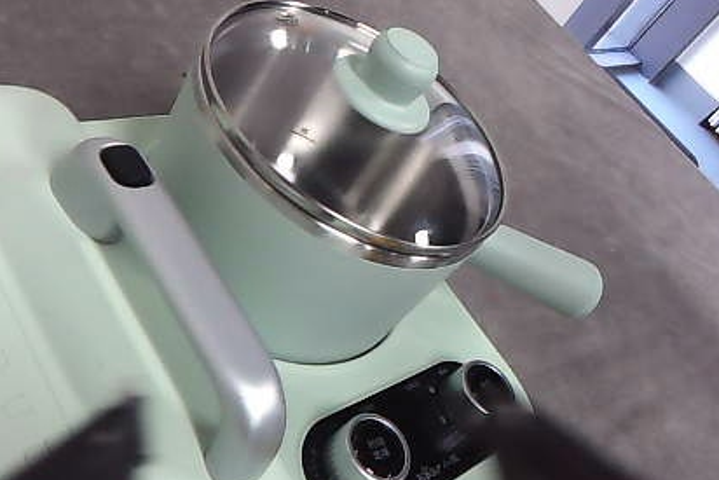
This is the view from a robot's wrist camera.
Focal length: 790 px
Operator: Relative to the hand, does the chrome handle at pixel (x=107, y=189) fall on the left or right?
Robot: Left.
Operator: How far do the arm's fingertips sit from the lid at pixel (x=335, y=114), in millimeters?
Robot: 229 millimeters.
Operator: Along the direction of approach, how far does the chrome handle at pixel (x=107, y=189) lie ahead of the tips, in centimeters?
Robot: 17.2 centimeters.
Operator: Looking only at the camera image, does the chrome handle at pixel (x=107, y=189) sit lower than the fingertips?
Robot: No.
